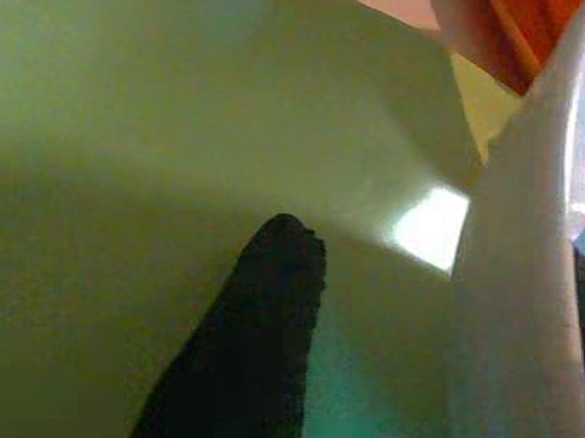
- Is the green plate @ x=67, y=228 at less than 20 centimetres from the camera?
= yes
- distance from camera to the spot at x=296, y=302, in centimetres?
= 7.6
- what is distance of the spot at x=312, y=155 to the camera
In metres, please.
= 0.115
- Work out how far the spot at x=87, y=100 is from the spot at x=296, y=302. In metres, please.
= 0.052
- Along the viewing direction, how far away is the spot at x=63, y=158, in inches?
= 3.8
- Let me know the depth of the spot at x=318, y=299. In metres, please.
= 0.080
